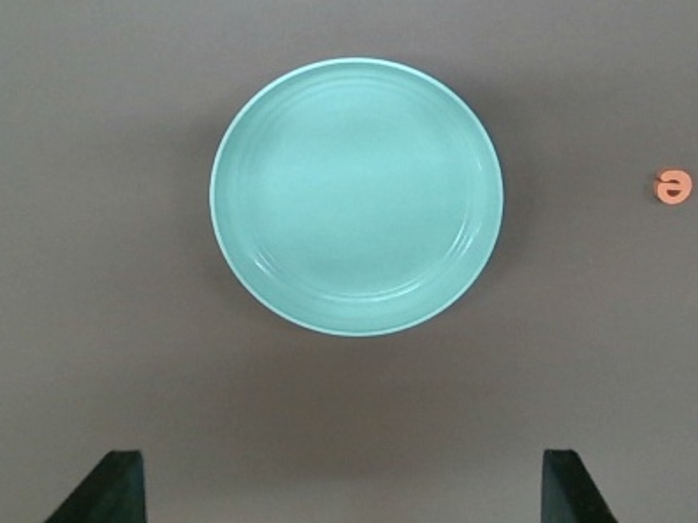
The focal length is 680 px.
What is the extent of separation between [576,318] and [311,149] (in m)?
0.239

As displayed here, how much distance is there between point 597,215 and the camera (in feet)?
1.581

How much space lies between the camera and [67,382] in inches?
21.37

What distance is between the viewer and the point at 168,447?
0.564 meters

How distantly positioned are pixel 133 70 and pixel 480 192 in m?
0.248

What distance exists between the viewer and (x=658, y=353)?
525 mm

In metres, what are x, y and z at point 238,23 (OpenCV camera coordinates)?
(-0.073, -0.156, 0.437)

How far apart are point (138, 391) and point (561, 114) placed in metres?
0.381

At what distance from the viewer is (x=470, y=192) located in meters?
0.466

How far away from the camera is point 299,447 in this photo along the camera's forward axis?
56.3 cm

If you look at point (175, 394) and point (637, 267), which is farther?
point (175, 394)

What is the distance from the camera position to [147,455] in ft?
1.864

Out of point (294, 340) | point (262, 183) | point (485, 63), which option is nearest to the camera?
point (485, 63)

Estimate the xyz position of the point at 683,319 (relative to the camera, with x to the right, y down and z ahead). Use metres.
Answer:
(0.259, 0.045, 0.513)

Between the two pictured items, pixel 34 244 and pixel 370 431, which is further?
pixel 370 431

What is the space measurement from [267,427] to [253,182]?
20.6 centimetres

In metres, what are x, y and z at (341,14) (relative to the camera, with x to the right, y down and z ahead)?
(-0.005, -0.162, 0.433)

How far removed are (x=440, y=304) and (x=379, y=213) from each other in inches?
3.06

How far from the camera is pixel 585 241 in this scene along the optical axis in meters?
0.490

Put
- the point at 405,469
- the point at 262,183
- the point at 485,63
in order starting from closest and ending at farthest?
the point at 485,63
the point at 262,183
the point at 405,469

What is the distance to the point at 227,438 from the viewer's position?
0.561 m

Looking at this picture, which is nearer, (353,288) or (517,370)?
(353,288)

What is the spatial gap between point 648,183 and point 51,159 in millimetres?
422
